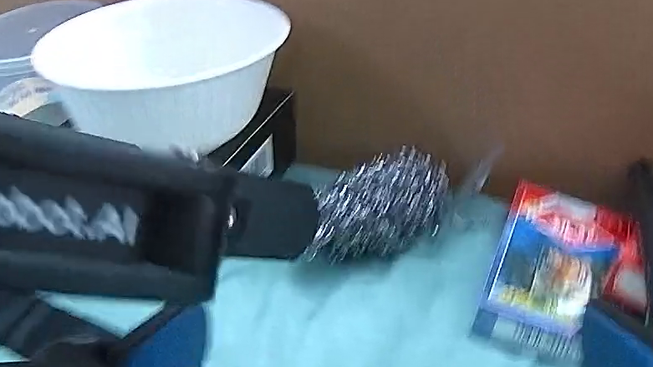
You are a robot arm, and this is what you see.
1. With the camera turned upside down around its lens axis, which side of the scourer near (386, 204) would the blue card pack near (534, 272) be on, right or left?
left
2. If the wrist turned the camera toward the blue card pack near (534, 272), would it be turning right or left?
right
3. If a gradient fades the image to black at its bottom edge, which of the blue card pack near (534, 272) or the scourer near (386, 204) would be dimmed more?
the blue card pack
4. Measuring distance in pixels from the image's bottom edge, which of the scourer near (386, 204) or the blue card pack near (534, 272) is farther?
the scourer
